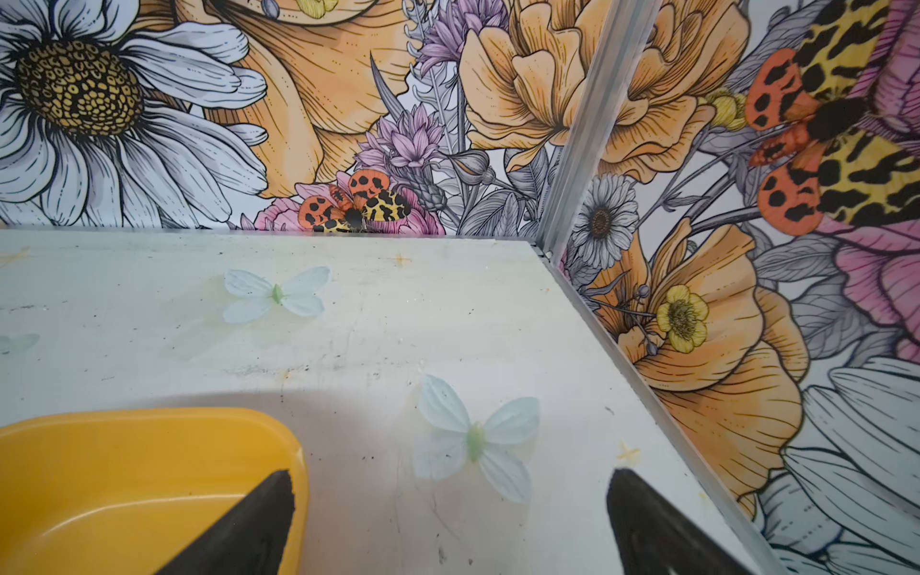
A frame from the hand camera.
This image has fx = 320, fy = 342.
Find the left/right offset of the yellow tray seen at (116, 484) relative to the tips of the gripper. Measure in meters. 0.18 metres to the left
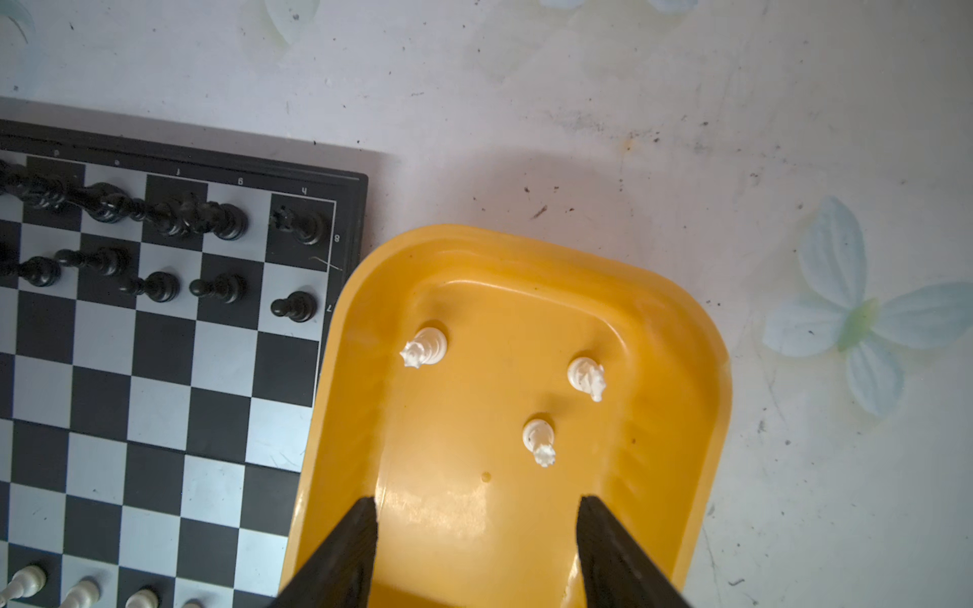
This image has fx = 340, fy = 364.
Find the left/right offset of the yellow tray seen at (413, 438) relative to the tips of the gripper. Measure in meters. 0.04 metres to the left
